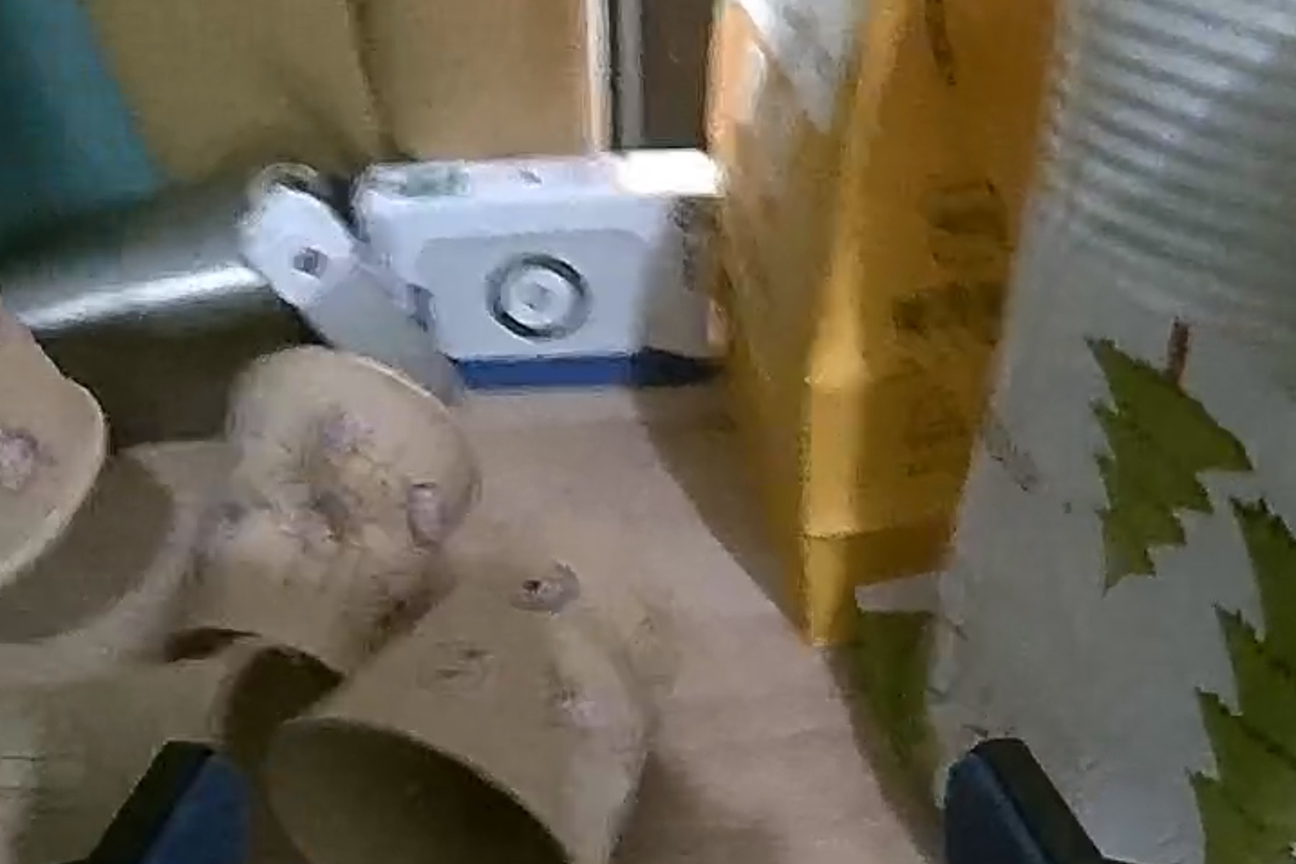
1. Planning a pinch grasp on the cup at column 353, row 472: how wide is it, in cm? Roughly is fine. Tell me briefly.
6 cm
2. Need depth of the cup at column 353, row 472 from the camera. Report lengths in cm. Roughly is fine. Tell me briefly.
It's roughly 26 cm from the lens.
